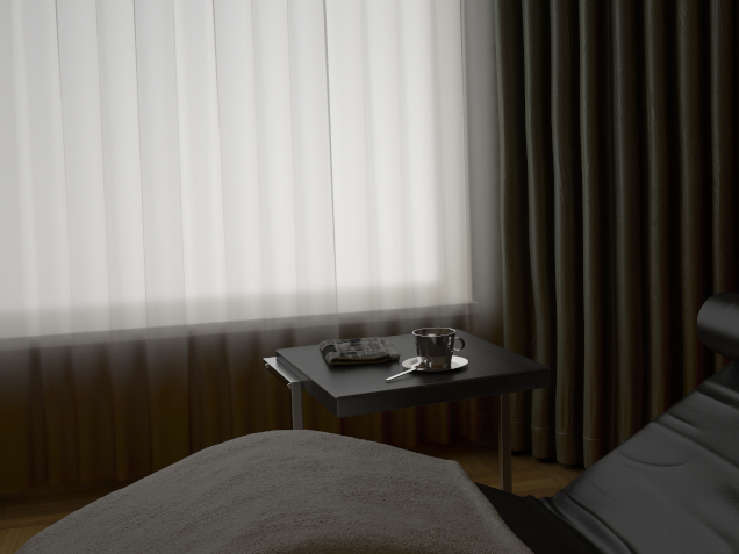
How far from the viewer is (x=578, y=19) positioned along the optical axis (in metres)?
3.00

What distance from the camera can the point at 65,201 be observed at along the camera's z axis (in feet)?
10.0

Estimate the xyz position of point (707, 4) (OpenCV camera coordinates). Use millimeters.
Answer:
(958, -775, 2810)

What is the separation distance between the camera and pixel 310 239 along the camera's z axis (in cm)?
318

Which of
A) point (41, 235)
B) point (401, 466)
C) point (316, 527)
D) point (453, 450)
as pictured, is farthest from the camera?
point (453, 450)

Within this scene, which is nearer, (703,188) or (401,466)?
(401,466)

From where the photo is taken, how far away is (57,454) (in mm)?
3140

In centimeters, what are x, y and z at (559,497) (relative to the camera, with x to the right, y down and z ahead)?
(37, 43, 203)

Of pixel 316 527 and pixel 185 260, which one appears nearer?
pixel 316 527

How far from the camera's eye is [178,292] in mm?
3127

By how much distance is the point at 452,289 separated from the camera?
3.31m

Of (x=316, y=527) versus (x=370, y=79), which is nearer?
(x=316, y=527)

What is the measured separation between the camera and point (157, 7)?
9.89 feet

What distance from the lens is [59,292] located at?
3094 mm

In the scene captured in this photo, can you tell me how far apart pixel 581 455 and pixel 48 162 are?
1.81 meters

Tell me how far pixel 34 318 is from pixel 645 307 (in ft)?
5.90

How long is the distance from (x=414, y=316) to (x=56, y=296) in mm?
1068

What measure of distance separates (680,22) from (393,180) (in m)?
1.00

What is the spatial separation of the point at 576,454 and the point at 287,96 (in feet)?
4.61

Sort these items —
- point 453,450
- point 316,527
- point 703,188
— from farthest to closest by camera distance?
1. point 453,450
2. point 703,188
3. point 316,527

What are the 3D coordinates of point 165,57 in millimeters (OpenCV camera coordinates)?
(-597, -645, 3031)

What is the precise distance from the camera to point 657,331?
2.93m

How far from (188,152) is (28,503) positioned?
3.68 ft
